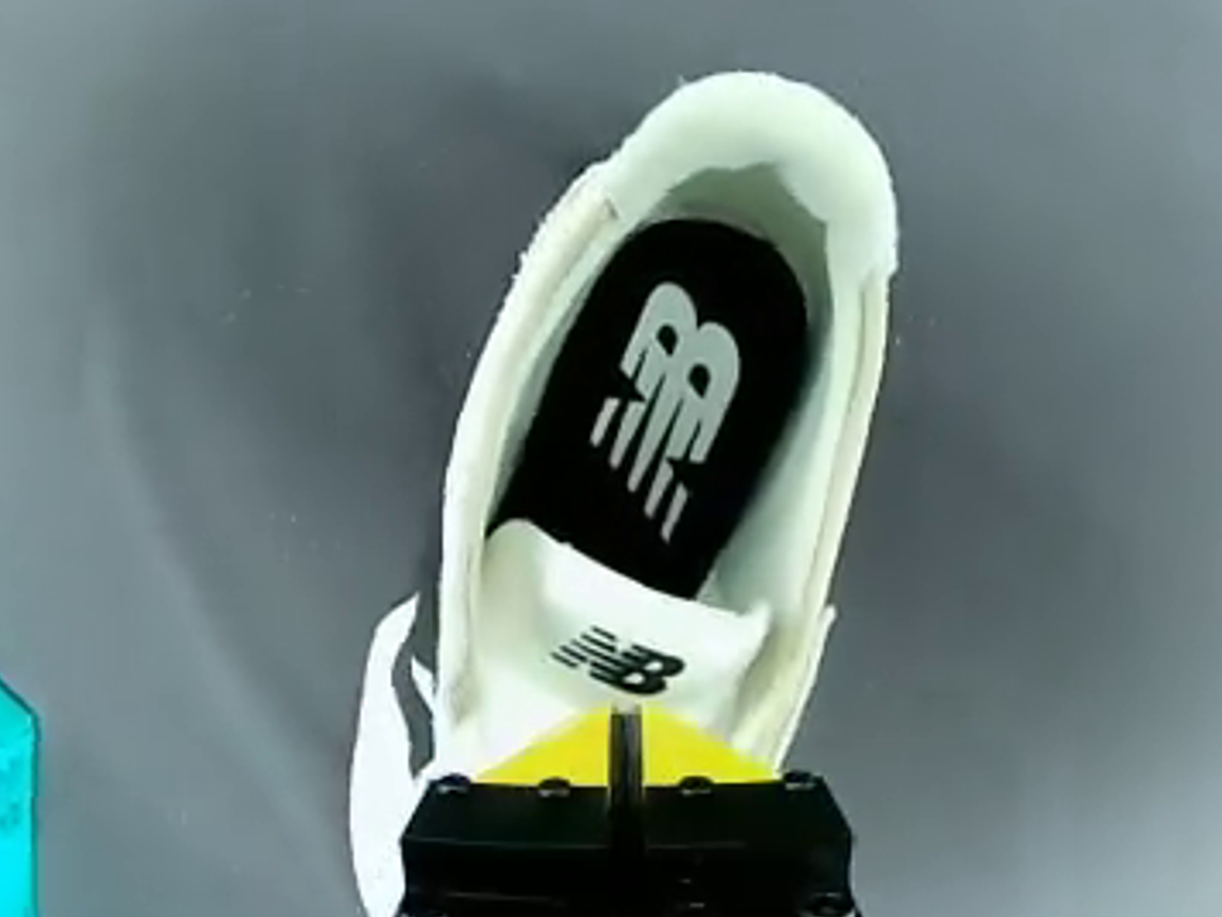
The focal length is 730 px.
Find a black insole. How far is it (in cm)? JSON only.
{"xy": [677, 376], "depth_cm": 18.0}
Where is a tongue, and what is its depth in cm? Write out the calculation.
Position in the image: (571, 637)
Edge pixels: (478, 644), (741, 674)
Apparent span = √((741 − 478)² + (674 − 644)²) = 265 px
Physical span ≈ 4.7 cm
Depth = focal length × physical span ÷ apparent span = 730 × 4.7 ÷ 265 = 12.9 cm
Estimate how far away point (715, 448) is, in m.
0.180
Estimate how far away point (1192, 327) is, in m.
0.218
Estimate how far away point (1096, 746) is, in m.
0.229
